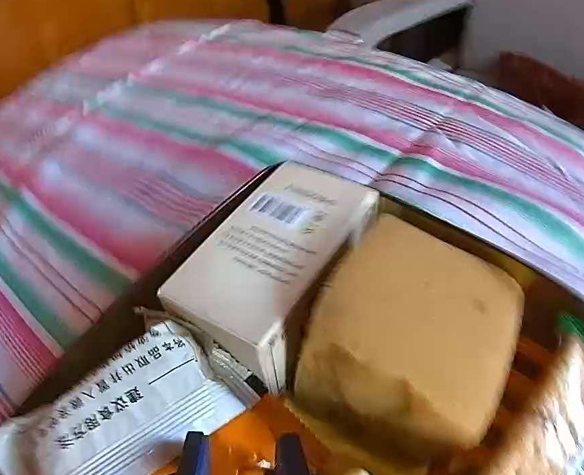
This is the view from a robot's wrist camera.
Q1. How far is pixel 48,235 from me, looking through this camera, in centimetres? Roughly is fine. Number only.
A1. 26

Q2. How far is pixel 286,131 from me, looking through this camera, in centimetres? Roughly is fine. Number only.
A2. 31

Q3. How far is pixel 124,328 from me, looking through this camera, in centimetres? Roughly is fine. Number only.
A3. 15

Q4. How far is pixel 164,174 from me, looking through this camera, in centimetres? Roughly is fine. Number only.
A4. 29

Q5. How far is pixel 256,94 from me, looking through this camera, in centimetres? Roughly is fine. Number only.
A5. 36

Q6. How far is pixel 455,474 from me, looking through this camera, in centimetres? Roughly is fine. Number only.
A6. 11

